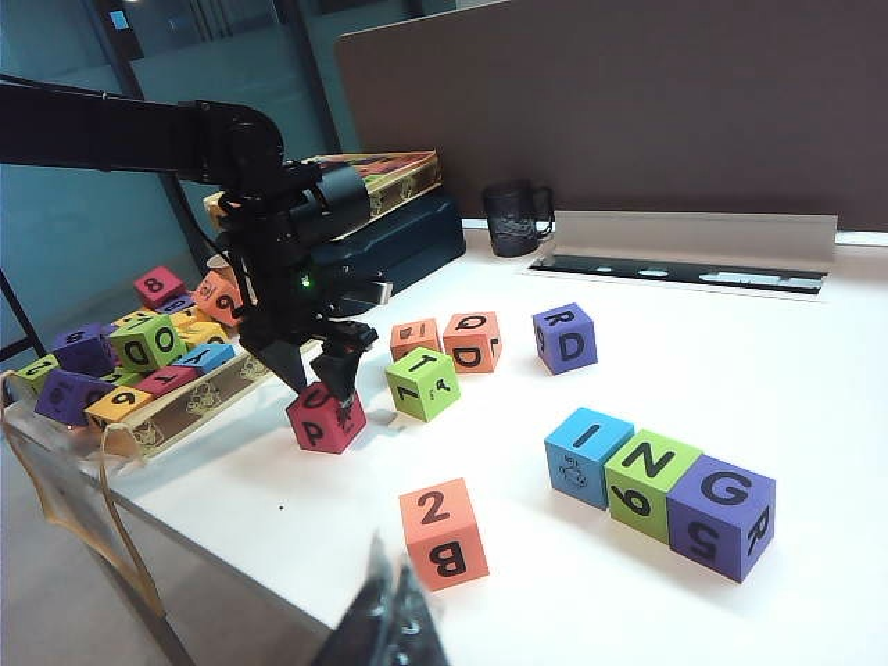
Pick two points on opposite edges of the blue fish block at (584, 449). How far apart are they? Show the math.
True span ≈ 6.8 cm
Edge pixels: (568, 494), (598, 412)
Apparent span = sqrt((598 - 568)^2 + (494 - 412)^2) = 87 px
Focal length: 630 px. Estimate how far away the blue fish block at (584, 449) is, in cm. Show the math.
Depth = focal length * true span / apparent span = 630 * 6.8 / 87 = 49.2 cm
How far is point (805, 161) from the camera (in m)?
0.746
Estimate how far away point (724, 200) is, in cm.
82.5
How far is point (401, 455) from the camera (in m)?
0.592
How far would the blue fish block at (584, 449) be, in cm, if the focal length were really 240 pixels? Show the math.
Depth = focal length * true span / apparent span = 240 * 6.8 / 87 = 18.8 cm
